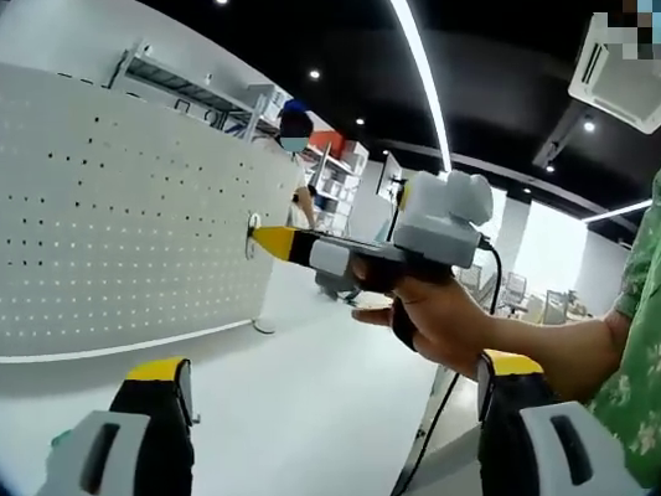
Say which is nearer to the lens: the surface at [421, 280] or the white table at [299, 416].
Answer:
Looks like the surface at [421, 280].
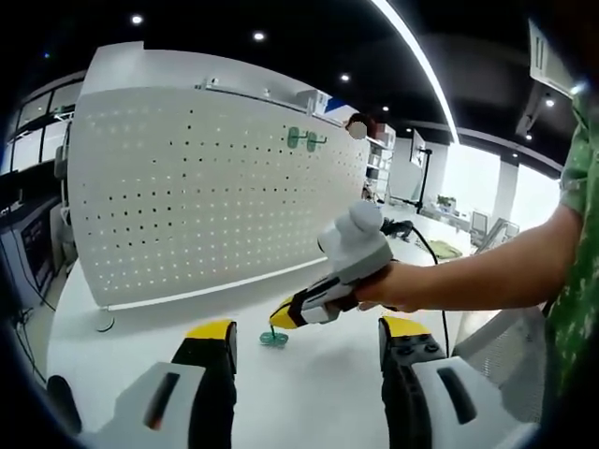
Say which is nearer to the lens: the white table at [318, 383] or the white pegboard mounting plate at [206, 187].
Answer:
Looks like the white table.
